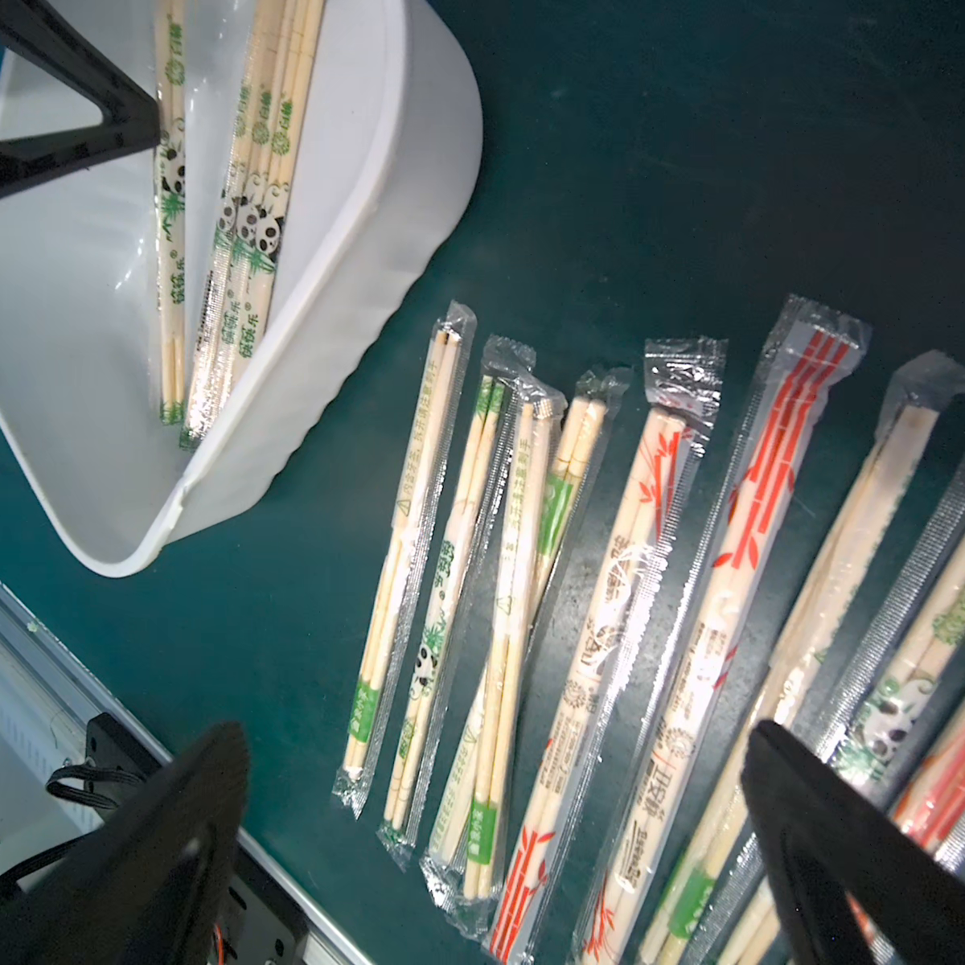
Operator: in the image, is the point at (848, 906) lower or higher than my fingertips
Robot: lower
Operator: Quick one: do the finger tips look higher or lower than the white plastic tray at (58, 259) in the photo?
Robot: lower
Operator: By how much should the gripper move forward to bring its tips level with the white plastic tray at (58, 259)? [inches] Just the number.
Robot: 7.8
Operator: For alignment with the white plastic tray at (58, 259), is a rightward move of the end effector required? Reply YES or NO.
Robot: NO
